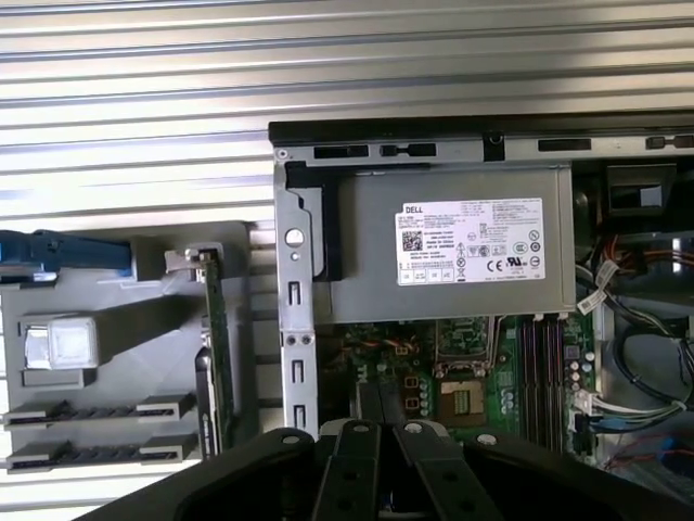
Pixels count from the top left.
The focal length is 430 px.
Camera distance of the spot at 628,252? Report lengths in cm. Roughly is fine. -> 35 cm
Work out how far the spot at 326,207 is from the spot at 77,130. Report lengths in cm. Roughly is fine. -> 30 cm
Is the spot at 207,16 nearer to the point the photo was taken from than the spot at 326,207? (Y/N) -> N
